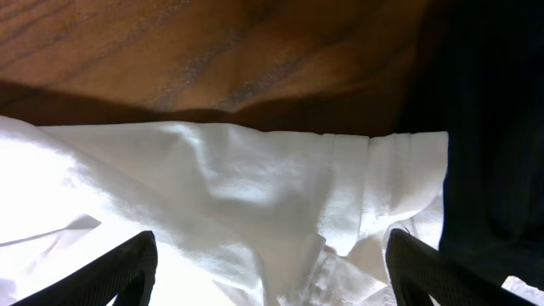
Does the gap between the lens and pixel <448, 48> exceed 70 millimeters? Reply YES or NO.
YES
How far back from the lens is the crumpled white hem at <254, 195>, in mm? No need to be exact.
about 135 millimeters
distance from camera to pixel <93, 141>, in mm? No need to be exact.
about 147 millimeters
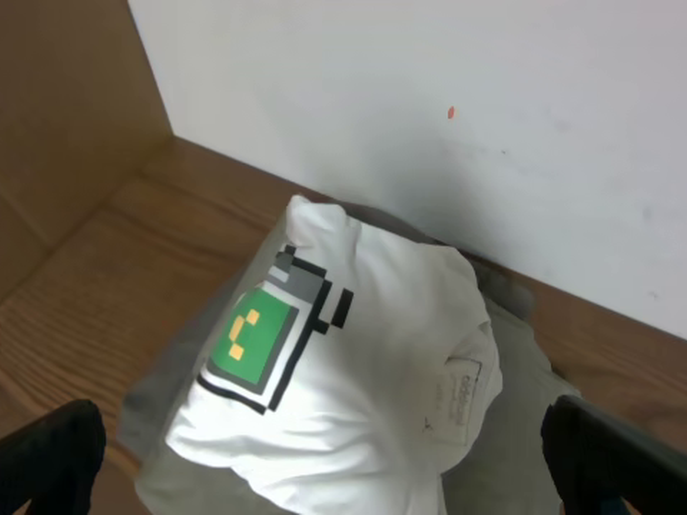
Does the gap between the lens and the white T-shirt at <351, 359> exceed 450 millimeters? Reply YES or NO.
NO
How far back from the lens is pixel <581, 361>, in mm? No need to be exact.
about 457 millimeters
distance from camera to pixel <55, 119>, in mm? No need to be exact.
about 444 millimeters
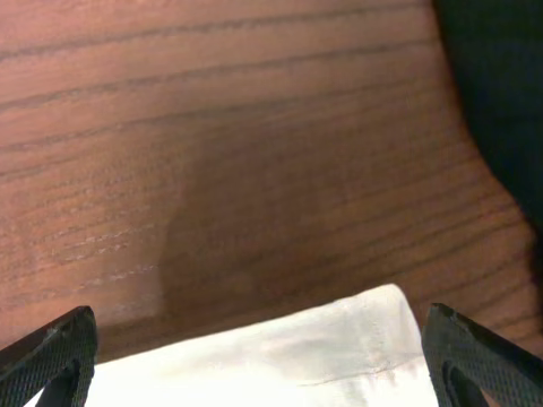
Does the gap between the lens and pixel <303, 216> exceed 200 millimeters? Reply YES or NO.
NO
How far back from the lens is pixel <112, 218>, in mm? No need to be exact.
about 131 millimeters
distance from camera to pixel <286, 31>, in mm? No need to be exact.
about 138 millimeters
